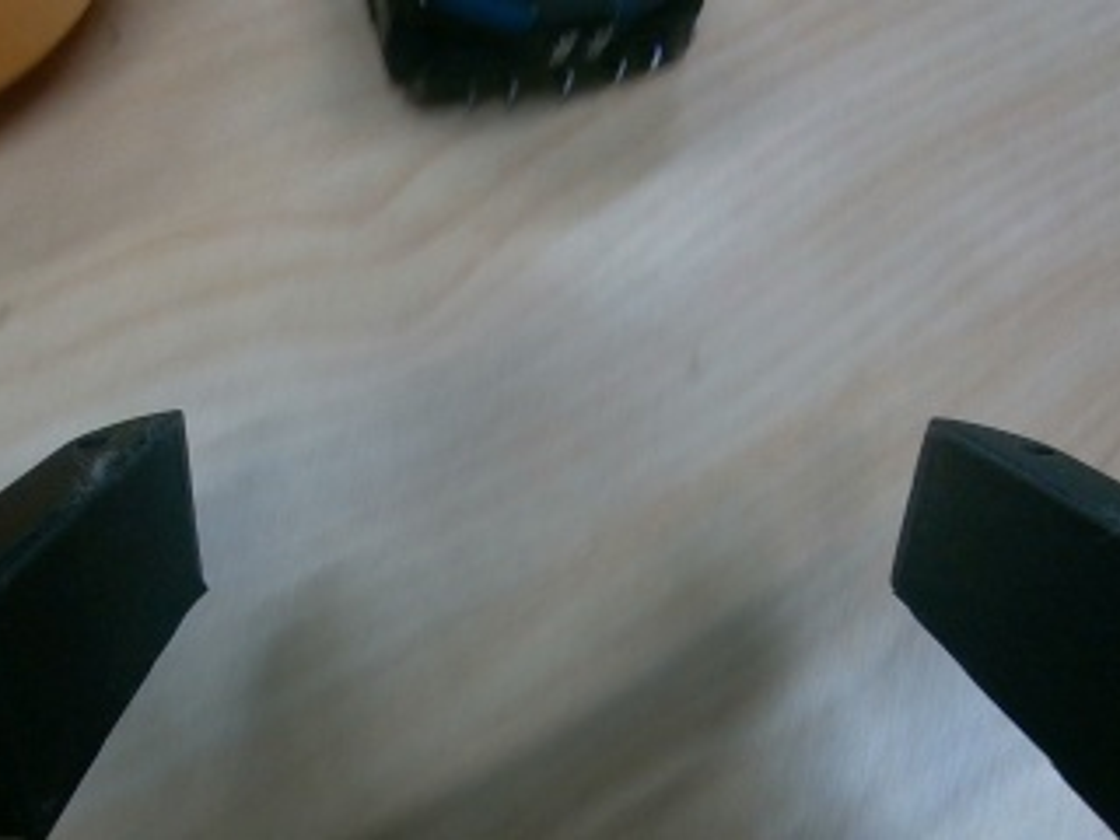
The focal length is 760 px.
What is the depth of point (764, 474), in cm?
12.4
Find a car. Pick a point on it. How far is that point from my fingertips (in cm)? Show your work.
Where the fingertips would meet: at (540, 471), depth ≈ 11.4 cm
Car: at (474, 50), depth ≈ 14.7 cm
Ahead = object depth − fingertip depth = 14.7 − 11.4 = 3.3 cm
Right of the fingertips ≈ -1.0 cm
Down from the fingertips ≈ -7.9 cm
Total distance = √(ahead² + right² + down²) = √(3.3² + (-1.0)² + (-7.9)²) = 8.6 cm
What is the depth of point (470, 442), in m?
0.13
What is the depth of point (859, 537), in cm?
12.0
